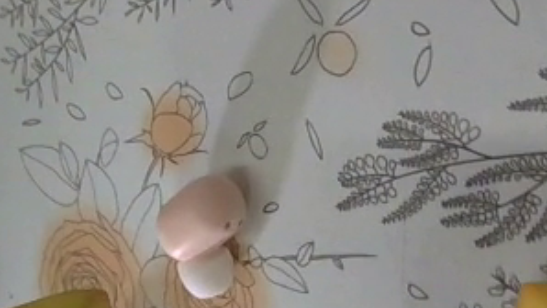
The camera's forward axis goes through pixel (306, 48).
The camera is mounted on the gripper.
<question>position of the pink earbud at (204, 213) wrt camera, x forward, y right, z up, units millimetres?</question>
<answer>(148, -21, -34)</answer>
